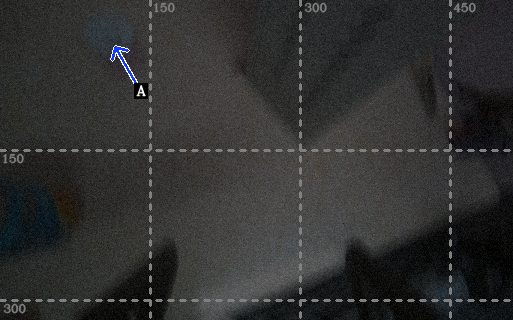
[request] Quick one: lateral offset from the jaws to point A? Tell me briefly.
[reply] Roughly 0.242 m left for point A.
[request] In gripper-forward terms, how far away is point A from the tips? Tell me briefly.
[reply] 0.290 m forward.
